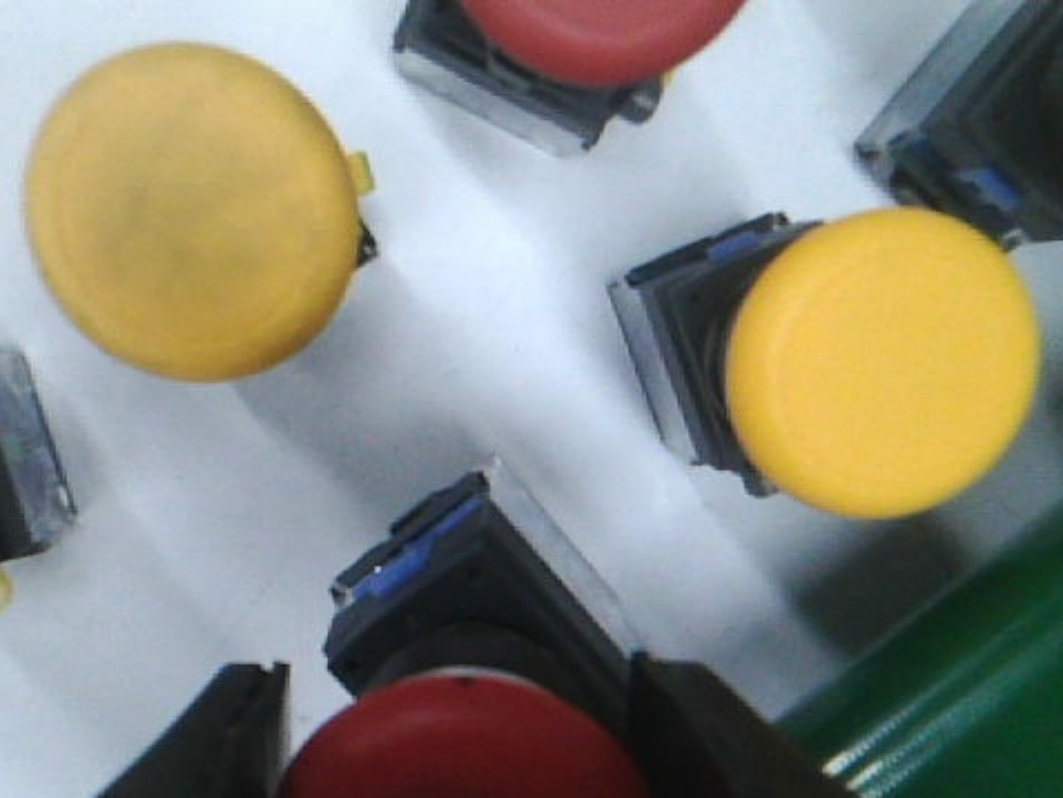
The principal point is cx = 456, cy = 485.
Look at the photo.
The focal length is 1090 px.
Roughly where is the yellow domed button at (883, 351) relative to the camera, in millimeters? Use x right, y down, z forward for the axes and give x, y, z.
(52, -16, 133)
